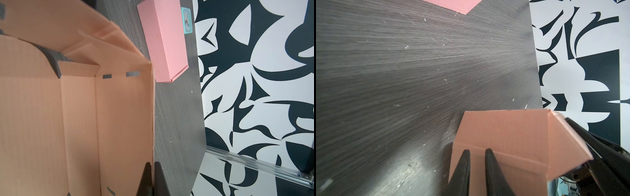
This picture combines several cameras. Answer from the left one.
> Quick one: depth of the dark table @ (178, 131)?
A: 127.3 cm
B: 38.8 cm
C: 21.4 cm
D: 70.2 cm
B
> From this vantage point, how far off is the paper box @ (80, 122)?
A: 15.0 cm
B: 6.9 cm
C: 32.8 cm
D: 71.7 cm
A
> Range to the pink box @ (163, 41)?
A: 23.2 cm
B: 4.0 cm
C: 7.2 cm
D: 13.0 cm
A
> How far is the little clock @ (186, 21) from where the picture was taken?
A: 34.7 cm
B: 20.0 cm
A
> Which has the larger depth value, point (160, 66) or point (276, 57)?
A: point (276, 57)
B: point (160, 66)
A
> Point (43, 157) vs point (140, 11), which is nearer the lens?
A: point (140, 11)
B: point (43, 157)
B
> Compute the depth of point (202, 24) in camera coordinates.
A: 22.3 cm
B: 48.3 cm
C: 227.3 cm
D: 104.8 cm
B
